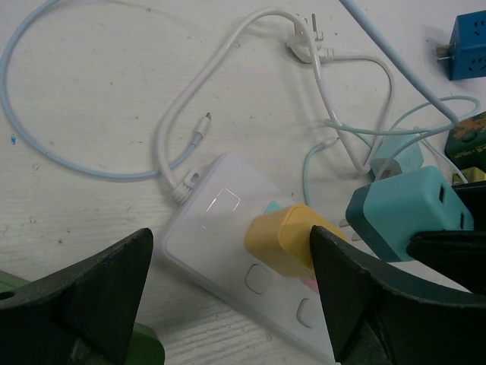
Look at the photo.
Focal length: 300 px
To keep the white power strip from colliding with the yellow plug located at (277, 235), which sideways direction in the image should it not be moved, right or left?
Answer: Right.
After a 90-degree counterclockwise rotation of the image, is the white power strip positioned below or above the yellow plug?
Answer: Below.
